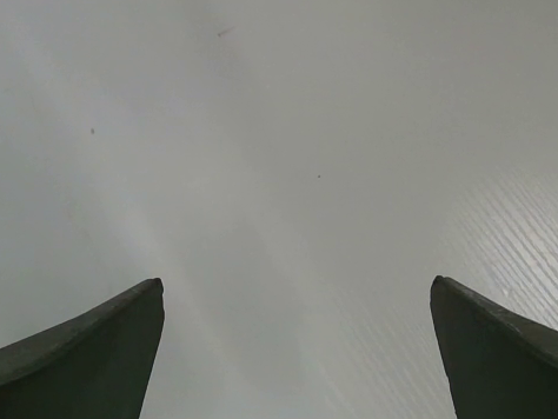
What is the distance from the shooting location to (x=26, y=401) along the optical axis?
0.08 meters

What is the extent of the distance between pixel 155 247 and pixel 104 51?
0.444ft

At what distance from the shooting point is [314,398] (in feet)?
0.86

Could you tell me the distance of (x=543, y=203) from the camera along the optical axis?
0.863 ft

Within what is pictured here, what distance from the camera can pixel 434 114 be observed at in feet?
0.92

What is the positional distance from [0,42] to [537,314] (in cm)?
38.3

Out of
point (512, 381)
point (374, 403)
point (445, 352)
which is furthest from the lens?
point (374, 403)

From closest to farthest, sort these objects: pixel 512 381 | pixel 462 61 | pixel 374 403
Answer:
1. pixel 512 381
2. pixel 374 403
3. pixel 462 61

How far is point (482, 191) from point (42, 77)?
11.44 inches

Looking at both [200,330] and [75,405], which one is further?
[200,330]

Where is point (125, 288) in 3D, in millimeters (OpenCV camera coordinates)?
(-95, 49, 286)

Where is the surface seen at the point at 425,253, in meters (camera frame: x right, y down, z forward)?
(0.087, 0.026, 0.267)

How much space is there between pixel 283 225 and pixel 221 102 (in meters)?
0.09

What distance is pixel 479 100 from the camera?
277 millimetres

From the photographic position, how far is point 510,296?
257mm

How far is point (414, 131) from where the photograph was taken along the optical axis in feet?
0.92

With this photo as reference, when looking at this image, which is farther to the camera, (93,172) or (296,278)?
(93,172)

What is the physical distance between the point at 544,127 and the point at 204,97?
21.0 cm

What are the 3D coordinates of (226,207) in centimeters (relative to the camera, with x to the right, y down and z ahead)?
(-3.2, -0.1, 28.6)

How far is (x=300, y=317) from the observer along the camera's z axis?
10.65 inches

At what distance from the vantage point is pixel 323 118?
287mm

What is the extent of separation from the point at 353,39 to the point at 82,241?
0.698 ft

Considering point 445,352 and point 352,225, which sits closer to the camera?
point 445,352
